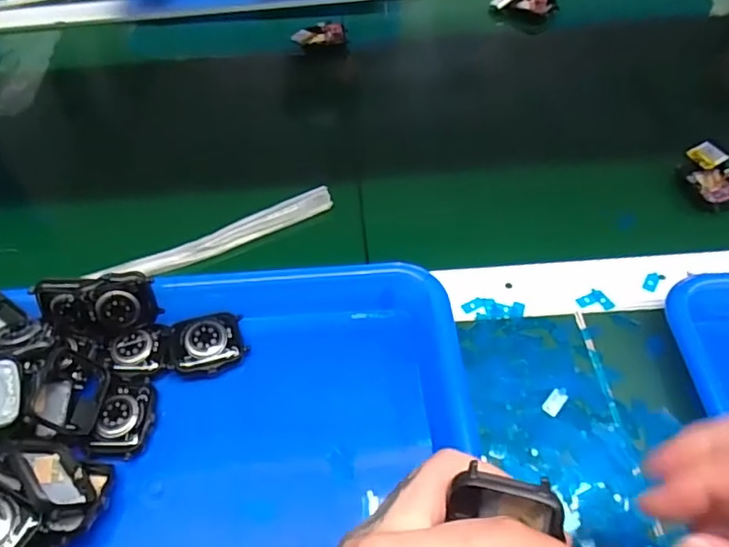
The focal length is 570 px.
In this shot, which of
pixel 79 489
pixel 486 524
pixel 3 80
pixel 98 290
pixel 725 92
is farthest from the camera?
pixel 725 92

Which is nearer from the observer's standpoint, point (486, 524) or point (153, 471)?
point (486, 524)

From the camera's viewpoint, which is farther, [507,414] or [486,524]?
[507,414]

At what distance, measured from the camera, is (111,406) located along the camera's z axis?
311 mm

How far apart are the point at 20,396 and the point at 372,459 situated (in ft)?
0.620

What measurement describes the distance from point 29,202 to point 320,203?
2.167 m

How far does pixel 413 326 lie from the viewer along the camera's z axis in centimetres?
34.1

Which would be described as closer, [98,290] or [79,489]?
[79,489]

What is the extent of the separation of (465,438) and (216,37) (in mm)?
610

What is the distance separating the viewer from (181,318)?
0.349 m

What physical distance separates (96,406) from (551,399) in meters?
0.258

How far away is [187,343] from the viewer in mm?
330

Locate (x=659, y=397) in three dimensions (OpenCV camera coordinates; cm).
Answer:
(16.5, 7.0, 33.0)

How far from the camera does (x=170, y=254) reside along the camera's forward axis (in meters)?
0.395

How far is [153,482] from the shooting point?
0.296m

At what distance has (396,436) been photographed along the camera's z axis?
0.311 metres

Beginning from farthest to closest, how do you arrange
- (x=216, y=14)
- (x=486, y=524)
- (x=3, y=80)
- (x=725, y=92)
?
(x=725, y=92)
(x=3, y=80)
(x=216, y=14)
(x=486, y=524)

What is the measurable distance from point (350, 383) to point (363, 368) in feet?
0.038

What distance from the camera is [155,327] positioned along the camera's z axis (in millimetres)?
344

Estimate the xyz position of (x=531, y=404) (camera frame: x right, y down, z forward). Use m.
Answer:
(0.094, 0.074, 0.329)

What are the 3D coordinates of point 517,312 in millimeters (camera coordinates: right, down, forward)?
(96, 25, 366)

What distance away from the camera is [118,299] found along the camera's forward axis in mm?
326

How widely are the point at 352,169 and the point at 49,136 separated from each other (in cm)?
163.5
